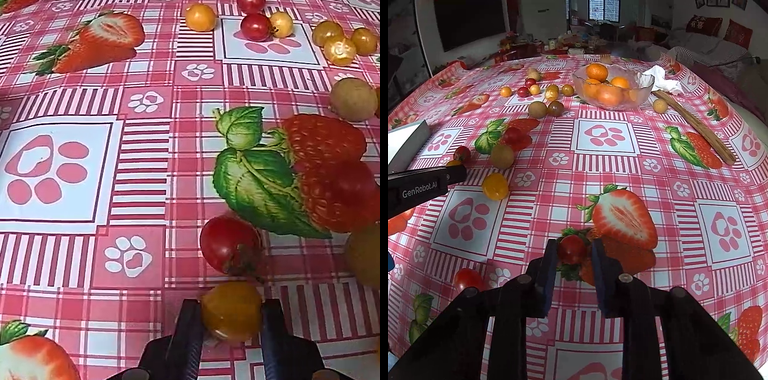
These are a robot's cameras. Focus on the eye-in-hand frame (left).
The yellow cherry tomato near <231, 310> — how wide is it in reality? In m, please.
In reality, the yellow cherry tomato near <231, 310> is 0.019 m wide.

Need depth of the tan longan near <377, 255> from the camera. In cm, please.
Relative to the camera, the tan longan near <377, 255> sits at a depth of 12.7 cm.

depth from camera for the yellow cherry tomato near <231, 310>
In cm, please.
The estimated depth of the yellow cherry tomato near <231, 310> from the camera is 11.1 cm.

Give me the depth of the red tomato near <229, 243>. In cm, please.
The z-distance from the camera to the red tomato near <229, 243> is 12.6 cm.

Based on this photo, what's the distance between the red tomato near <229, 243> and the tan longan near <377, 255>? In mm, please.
Straight-line distance, the red tomato near <229, 243> to the tan longan near <377, 255>: 56 mm.

